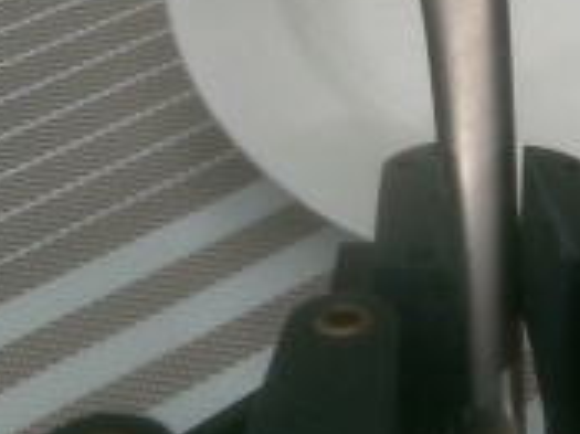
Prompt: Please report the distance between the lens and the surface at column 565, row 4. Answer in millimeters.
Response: About 211 mm

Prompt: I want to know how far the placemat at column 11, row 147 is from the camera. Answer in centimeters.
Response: About 22.8 cm

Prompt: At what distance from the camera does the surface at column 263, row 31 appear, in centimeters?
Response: About 19.7 cm

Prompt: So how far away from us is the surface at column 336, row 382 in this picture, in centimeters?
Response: About 6.4 cm

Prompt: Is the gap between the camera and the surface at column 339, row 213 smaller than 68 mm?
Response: No

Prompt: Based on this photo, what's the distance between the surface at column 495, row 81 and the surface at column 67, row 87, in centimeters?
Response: About 16.9 cm

